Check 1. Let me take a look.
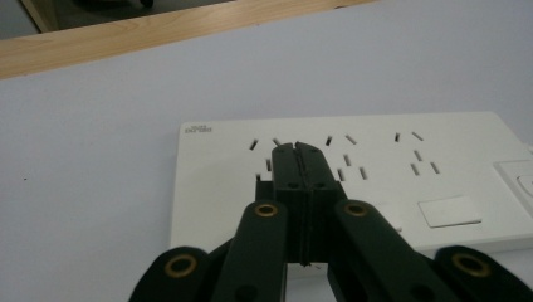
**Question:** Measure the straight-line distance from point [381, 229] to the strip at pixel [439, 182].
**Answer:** 0.107 m

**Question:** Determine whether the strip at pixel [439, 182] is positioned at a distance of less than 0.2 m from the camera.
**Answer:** yep

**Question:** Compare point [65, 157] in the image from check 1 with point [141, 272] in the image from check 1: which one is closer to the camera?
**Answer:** point [141, 272] in the image from check 1

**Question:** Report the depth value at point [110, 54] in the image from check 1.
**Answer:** 0.264 m

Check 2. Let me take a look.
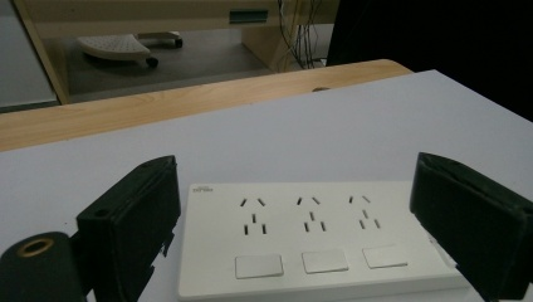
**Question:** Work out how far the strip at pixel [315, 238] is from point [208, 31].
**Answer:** 2.308 m

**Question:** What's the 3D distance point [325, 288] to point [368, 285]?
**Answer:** 0.029 m

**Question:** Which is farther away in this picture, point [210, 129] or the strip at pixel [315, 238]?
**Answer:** point [210, 129]

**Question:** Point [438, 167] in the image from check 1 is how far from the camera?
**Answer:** 0.155 m

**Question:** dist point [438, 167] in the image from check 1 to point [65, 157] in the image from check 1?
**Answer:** 0.224 m

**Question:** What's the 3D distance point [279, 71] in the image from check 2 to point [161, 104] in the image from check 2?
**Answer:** 1.492 m

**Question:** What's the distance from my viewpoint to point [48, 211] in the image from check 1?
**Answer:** 0.147 m

